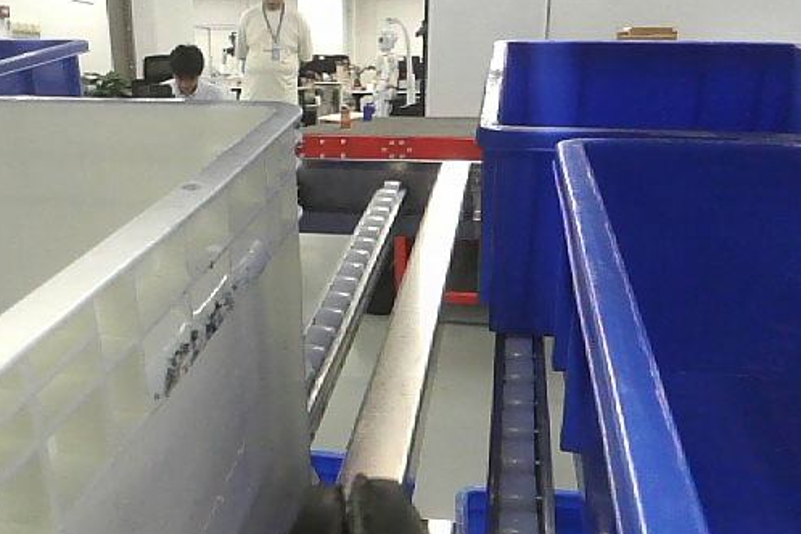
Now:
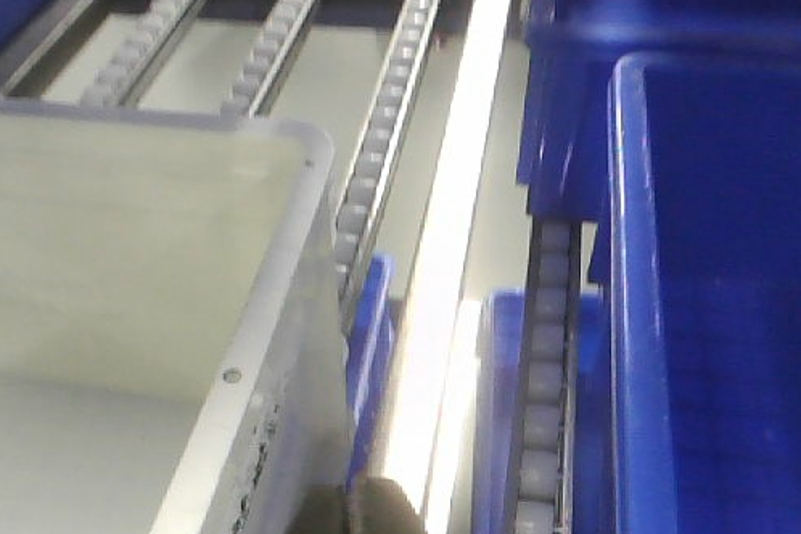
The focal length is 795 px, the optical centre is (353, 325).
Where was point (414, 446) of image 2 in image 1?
hidden
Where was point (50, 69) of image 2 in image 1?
hidden
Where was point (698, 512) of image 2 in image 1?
out of view
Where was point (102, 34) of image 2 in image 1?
hidden
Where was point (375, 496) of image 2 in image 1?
on the gripper
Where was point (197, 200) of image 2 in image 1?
[169, 182]
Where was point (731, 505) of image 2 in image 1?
out of view
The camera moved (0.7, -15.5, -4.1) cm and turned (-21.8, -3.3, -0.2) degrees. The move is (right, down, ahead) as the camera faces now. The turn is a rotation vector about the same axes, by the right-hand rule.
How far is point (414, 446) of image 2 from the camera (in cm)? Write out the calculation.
Same point in image 1: hidden, so can't triangulate
Depth ≈ 48.9 cm
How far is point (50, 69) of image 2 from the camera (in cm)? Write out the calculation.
Same point in image 1: hidden, so can't triangulate
Depth ≈ 78.3 cm
